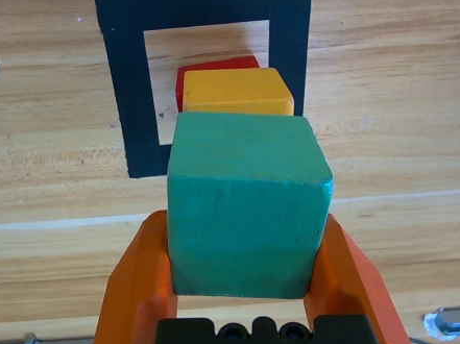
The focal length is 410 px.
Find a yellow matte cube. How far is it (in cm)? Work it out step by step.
Location: (234, 90)
Edge pixels: (184, 91), (289, 91)
Size in the image = 289 - 184 = 105 px
Real size ~ 3.8 cm
Distance from the camera = focal length * real size / size in the image = 410 * 3.8 / 105 = 14.8 cm
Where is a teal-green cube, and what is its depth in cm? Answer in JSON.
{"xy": [249, 176], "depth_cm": 9.6}
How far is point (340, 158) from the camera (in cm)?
24.5
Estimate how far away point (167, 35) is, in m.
0.203
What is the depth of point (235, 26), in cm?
20.2
